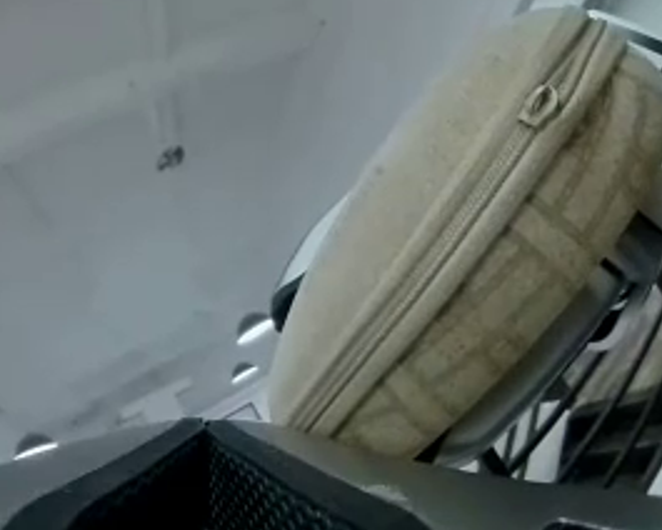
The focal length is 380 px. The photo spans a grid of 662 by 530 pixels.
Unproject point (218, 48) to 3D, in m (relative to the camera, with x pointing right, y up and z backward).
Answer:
(-0.830, 1.788, -2.740)

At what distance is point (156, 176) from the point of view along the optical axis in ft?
11.739

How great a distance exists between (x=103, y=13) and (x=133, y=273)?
3567 millimetres

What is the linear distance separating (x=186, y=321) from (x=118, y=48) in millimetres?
5391

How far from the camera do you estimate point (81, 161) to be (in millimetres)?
2778

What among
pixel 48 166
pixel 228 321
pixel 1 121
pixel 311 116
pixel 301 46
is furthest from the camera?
pixel 228 321

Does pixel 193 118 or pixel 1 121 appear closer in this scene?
pixel 1 121

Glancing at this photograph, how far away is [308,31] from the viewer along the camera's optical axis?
10.424 feet

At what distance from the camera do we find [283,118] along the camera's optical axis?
427.8cm

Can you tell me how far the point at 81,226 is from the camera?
11.051ft

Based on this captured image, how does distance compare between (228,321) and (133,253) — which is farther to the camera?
(228,321)

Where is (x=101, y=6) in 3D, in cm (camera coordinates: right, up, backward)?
(-138.1, 171.9, -182.6)

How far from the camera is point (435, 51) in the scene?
109.52 inches

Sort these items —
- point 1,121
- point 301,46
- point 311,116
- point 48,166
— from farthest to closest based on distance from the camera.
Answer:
1. point 311,116
2. point 301,46
3. point 48,166
4. point 1,121

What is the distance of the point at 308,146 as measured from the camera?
14.687 feet

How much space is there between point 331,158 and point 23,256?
3636mm

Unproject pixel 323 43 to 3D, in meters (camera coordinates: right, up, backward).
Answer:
(0.030, 2.092, -3.363)

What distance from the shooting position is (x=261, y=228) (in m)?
5.921

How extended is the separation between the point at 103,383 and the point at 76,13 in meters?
6.616

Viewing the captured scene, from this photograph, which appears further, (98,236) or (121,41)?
(98,236)

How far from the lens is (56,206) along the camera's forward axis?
294.8 cm

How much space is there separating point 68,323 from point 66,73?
389.1 centimetres

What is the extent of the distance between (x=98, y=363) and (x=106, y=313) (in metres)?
1.608
